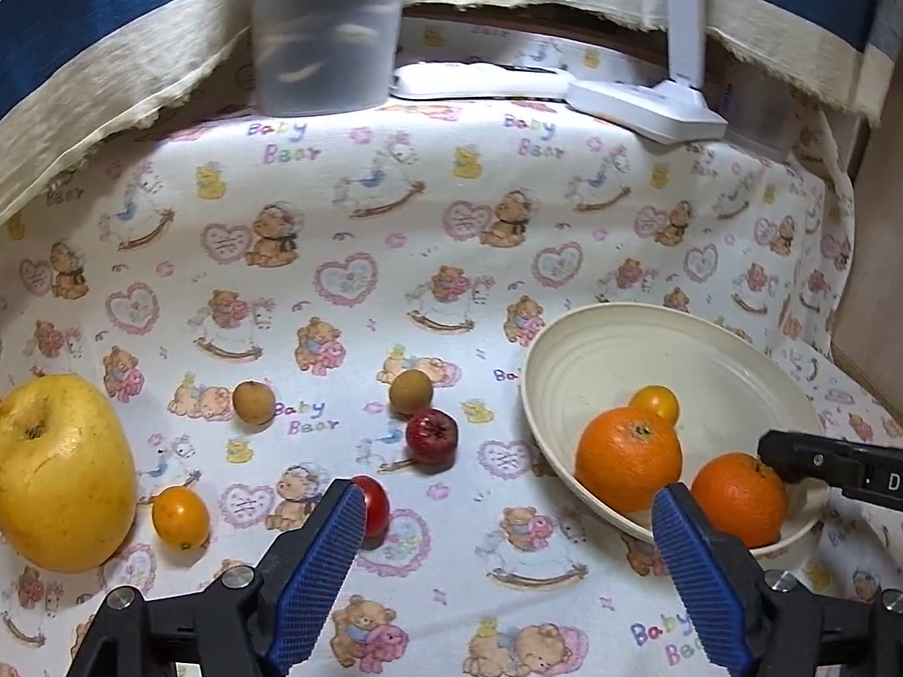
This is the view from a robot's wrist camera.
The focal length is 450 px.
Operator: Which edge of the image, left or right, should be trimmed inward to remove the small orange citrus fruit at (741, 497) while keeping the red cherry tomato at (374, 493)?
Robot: right
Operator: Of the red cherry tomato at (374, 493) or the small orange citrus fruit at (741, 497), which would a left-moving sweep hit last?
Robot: the red cherry tomato
